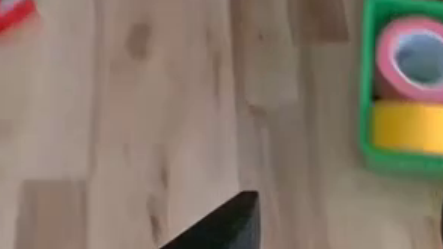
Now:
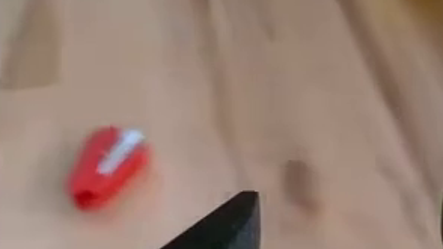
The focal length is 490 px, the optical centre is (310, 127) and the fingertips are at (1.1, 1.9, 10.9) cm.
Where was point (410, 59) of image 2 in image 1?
out of view
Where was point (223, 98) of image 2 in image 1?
out of view
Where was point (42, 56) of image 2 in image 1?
out of view
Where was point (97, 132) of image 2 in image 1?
out of view
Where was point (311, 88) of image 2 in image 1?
out of view
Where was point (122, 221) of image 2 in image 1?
[11, 46]
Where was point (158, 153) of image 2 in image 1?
[44, 5]
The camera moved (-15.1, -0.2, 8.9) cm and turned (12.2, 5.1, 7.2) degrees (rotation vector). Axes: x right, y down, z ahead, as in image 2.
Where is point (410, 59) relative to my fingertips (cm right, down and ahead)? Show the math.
Match in image 1: out of view, so can't triangulate
Depth ≈ 32.4 cm
Right of the camera = (x - centre x) * depth / focal length = (410 - 310) * 32.4 / 490 = 6.6 cm
Down from the camera = (y - centre y) * depth / focal length = (59 - 127) * 32.4 / 490 = -4.5 cm
From the fingertips = (right, down, depth) - fingertips = (6.6, -4.5, 32.4) - (1.1, 1.9, 10.9) = (5.5, -6.4, 21.5) cm
If I closed now, would that point be between the fingertips? no
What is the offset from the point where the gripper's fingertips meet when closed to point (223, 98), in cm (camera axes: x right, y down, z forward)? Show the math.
Match in image 1: out of view, so can't triangulate
Depth ≈ 28.4 cm
Right of the camera = (x - centre x) * depth / focal length = (223 - 310) * 28.4 / 490 = -5.0 cm
Down from the camera = (y - centre y) * depth / focal length = (98 - 127) * 28.4 / 490 = -1.7 cm
From the fingertips = (right, down, depth) - fingertips = (-5.0, -1.7, 28.4) - (1.1, 1.9, 10.9) = (-6.1, -3.6, 17.5) cm
If I closed now, would that point be between the fingertips? no
